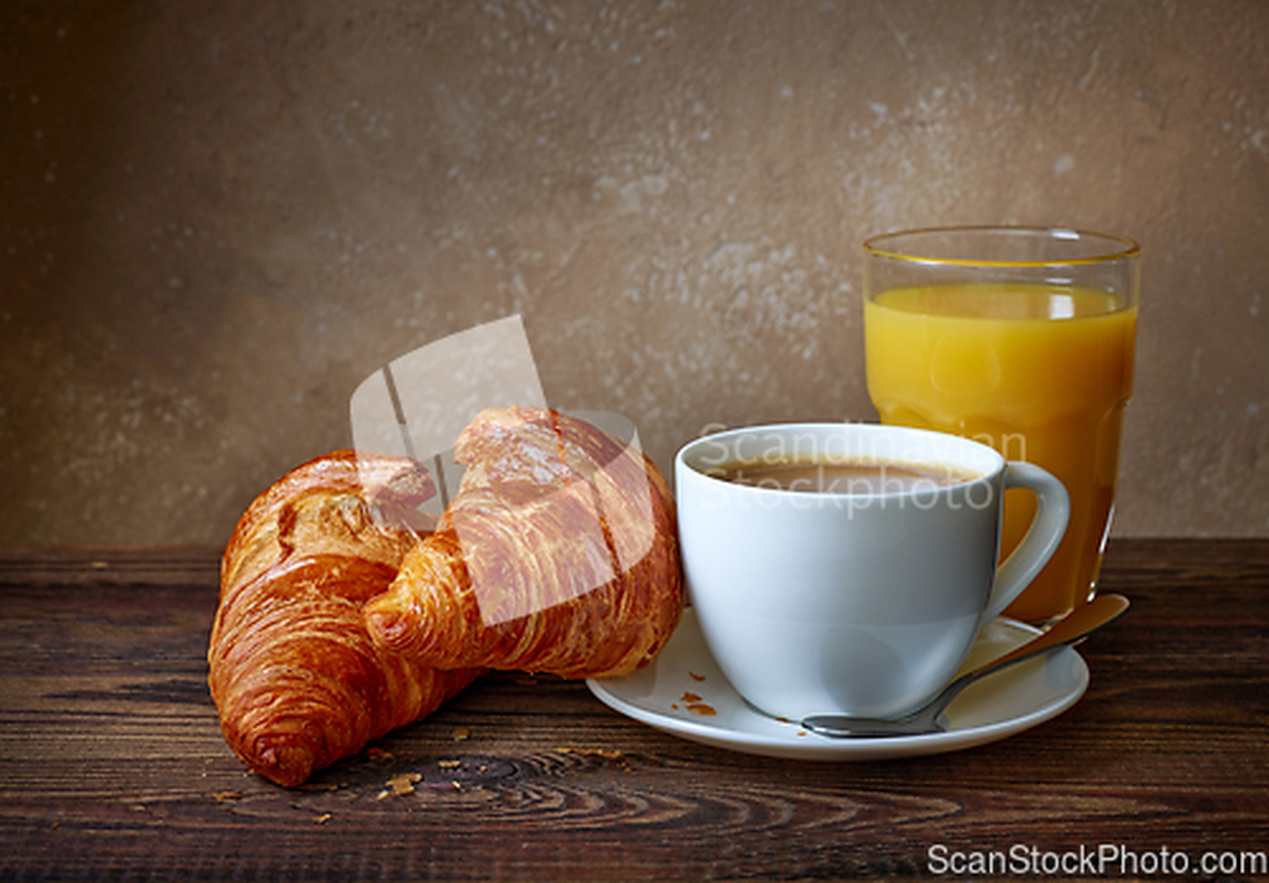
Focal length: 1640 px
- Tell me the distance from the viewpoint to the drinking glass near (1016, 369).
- Around 55.0 centimetres.
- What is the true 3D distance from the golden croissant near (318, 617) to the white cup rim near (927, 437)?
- Best guess: 19.6 centimetres.
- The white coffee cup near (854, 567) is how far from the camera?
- Roughly 46.1 centimetres from the viewpoint.
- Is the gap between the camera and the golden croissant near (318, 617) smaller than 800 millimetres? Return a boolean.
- true
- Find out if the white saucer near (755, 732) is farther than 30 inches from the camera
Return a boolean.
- false
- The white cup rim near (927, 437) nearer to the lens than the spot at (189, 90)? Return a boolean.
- true
